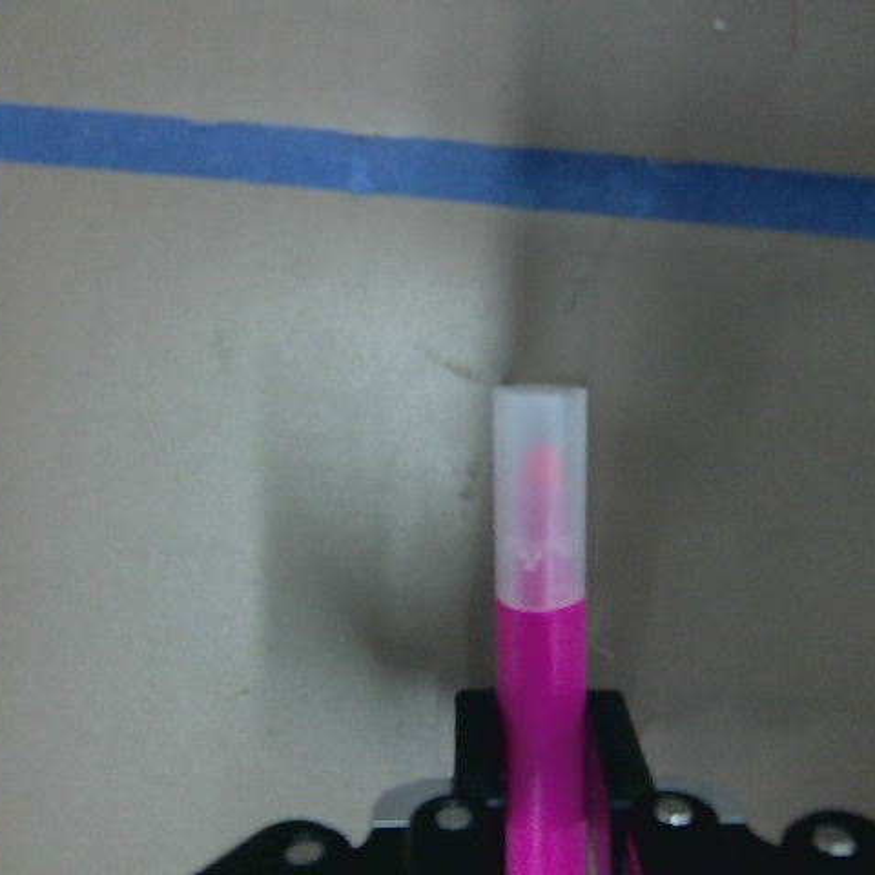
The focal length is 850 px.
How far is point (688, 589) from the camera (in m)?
0.155
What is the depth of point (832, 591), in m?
0.154
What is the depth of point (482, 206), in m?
0.147
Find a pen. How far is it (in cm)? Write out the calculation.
Location: (538, 420)
Edges: (498, 629), (584, 629)
Size in pixels = 584 − 498 = 86 px
Actual size ≈ 1.4 cm
Distance = focal length × actual size ÷ size in pixels = 850 × 1.4 ÷ 86 = 13.8 cm
